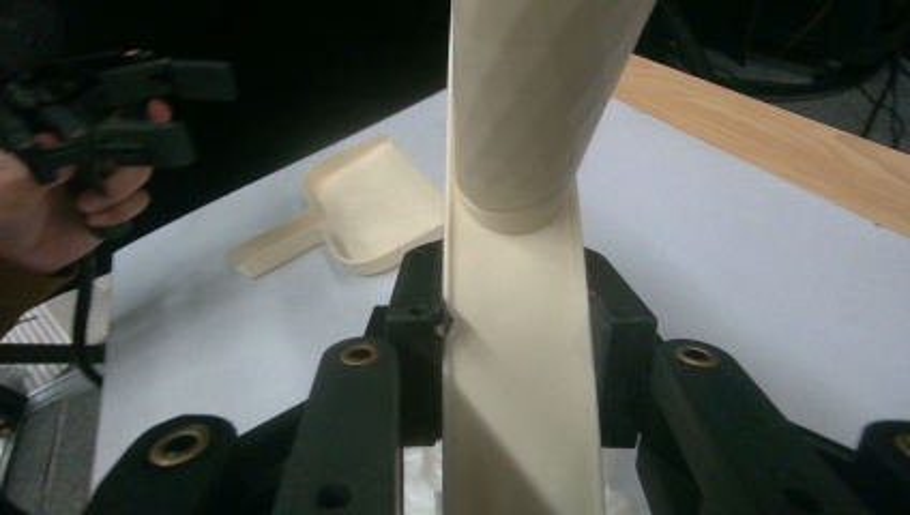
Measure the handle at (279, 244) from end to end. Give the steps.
Real span ≈ 7.9 cm
Edges: (235, 268), (321, 223)
Apparent span = sqrt((321 - 235)^2 + (268 - 223)^2) = 97 px
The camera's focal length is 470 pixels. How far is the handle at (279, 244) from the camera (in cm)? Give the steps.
Distance = focal length * real span / apparent span = 470 * 7.9 / 97 = 38.3 cm
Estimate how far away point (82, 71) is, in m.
0.280
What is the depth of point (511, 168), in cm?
7.7
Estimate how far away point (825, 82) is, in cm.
131.2
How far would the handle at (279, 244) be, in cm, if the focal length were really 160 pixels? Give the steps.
Distance = focal length * real span / apparent span = 160 * 7.9 / 97 = 13.0 cm
